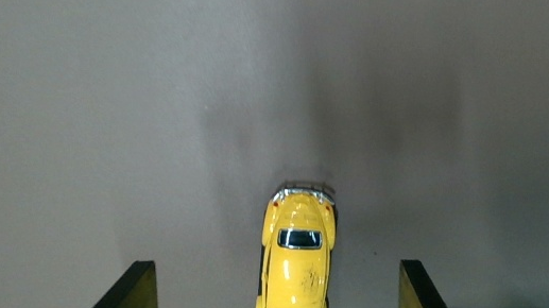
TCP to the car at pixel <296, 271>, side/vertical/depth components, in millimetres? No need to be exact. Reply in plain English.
About 6 millimetres to the right, 30 millimetres down and 59 millimetres forward.
